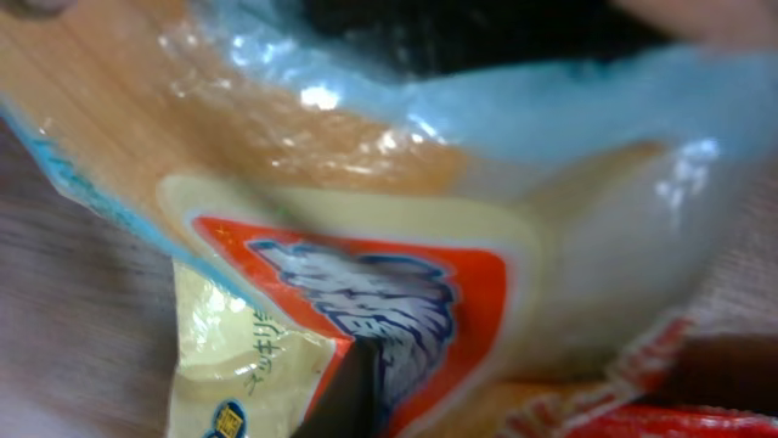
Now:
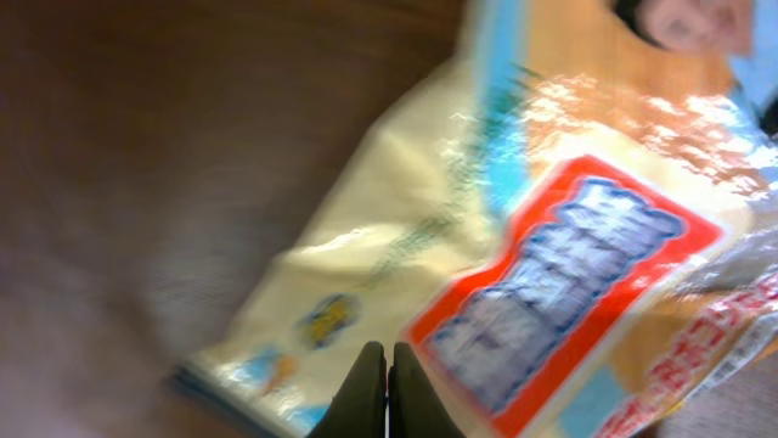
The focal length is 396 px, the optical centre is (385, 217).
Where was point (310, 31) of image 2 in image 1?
out of view
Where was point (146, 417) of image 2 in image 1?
[122, 399]
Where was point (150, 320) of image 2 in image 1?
[115, 273]
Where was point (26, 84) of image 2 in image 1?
out of view
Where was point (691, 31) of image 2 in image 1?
out of view
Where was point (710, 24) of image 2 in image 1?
out of view
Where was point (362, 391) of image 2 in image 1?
on the gripper
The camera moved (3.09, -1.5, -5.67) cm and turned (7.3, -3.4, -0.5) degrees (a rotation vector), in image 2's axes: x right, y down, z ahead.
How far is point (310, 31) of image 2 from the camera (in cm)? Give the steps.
Match in image 1: out of view, so can't triangulate
Estimated depth ≈ 14.1 cm
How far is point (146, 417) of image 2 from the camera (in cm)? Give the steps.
Match in image 1: (122, 399)
Lens distortion: small
Without the rotation = (122, 399) rotated by (-7.3, 3.4, 0.5) degrees = (136, 453)
Shift in y = 453 - 417 = 36 px
Pixels from centre = 453 - 217 = 236 px
Depth = (focal length · move down - pixels from centre · move ahead) / shift = (396 · (-1.5) - 236 · (-5.67)) / 36 = (-594 - (-1338.12)) / 36 = 744.12 / 36 = 20.7 cm
